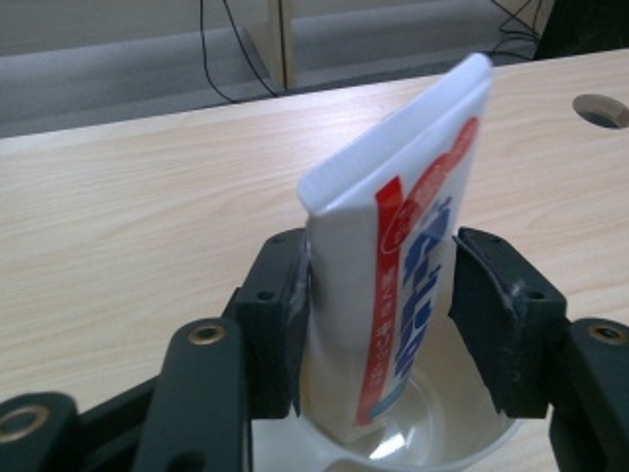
Of the pair the spot at pixel (569, 443) and the spot at pixel (344, 63), the one farther out is the spot at pixel (344, 63).
The spot at pixel (417, 44) lies at roughly 1.59 metres from the camera.
A string stretched from the spot at pixel (319, 58) to the spot at pixel (91, 160) would measure 1.34 metres.
Of the two, the spot at pixel (91, 160) and the spot at pixel (319, 58), the farther is the spot at pixel (319, 58).
The segment joining the spot at pixel (569, 443) and the spot at pixel (616, 435) has a length of 0.02 metres.
Given the spot at pixel (95, 58) and the spot at pixel (616, 435), the farther one from the lens is the spot at pixel (95, 58).
Taking depth into account, the spot at pixel (417, 44) and the spot at pixel (344, 63) are 0.30 metres apart.
